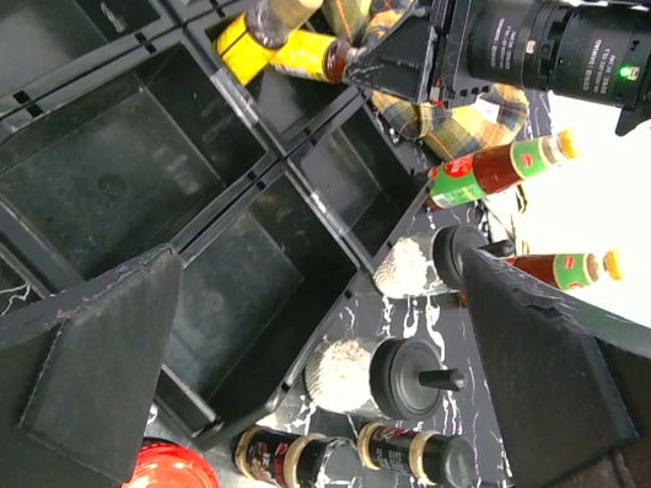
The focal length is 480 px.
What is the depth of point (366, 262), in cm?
40.3
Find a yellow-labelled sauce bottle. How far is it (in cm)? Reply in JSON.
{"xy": [262, 30], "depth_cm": 34.7}
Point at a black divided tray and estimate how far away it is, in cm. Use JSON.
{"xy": [114, 167], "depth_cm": 36.7}
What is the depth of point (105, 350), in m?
0.097
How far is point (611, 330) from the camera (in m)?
0.085
